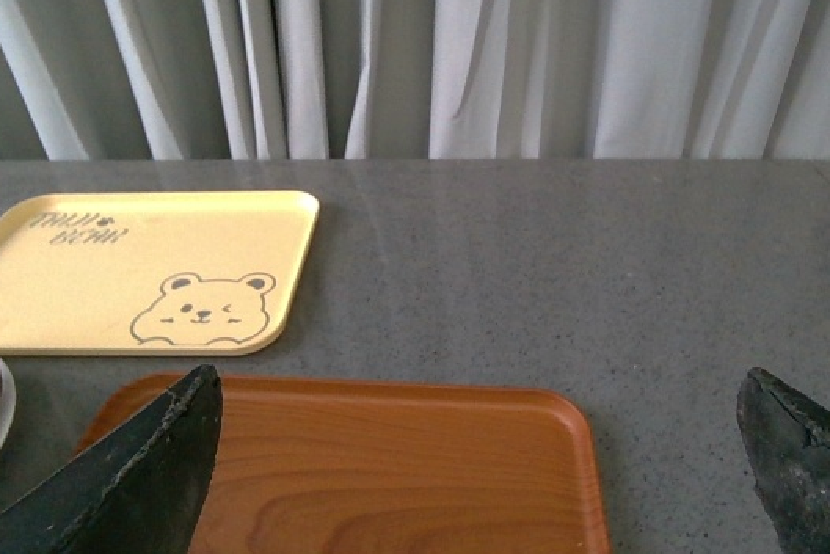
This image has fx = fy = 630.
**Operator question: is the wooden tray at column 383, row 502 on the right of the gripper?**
No.

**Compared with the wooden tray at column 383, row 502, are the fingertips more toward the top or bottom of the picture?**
Top.

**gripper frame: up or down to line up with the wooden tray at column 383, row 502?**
down

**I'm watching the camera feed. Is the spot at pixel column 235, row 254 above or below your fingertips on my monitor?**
Above.

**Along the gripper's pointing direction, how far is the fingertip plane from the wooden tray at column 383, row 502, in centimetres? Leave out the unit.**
15.2

